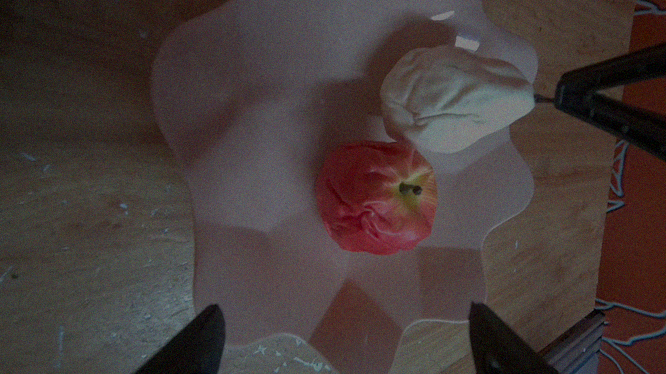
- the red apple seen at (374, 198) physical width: 7.1cm
